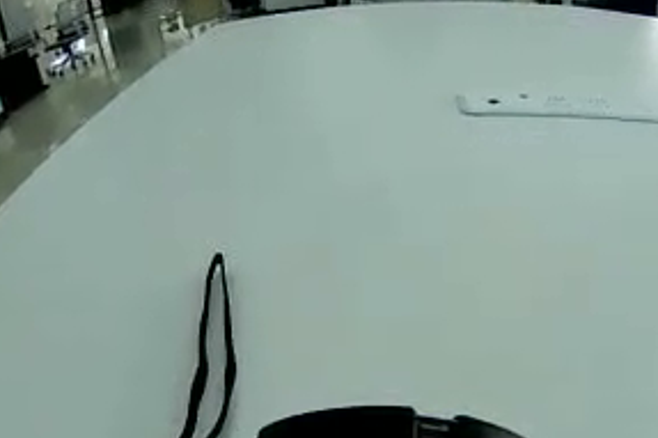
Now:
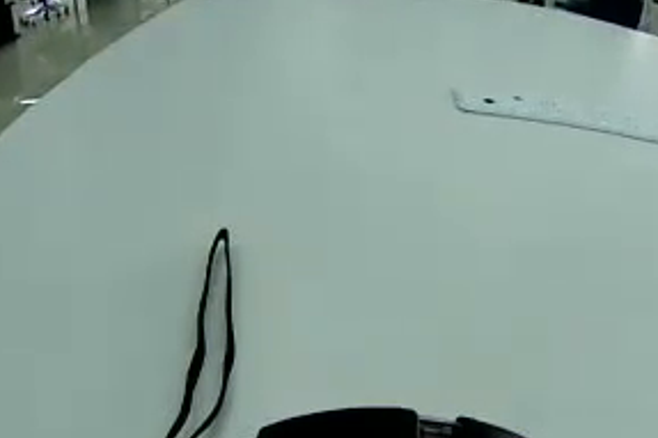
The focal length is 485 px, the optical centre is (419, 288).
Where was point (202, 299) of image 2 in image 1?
[202, 321]
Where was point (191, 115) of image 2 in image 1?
[202, 147]
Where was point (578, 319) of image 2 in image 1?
[590, 314]
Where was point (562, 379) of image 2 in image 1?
[571, 377]
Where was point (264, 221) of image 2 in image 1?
[269, 242]
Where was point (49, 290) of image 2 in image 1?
[68, 323]
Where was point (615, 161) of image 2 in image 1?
[629, 149]
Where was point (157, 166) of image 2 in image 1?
[169, 199]
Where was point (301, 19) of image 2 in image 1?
[311, 43]
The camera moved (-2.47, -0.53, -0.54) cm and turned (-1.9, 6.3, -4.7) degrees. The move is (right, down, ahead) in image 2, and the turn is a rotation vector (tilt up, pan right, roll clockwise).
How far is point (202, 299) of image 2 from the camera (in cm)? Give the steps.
Match in image 1: (202, 321)
Lens distortion: too large to triangulate
Depth by eye ≈ 21.0 cm
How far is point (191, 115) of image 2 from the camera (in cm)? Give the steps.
Match in image 1: (202, 147)
Lens distortion: too large to triangulate
Depth by eye ≈ 34.9 cm
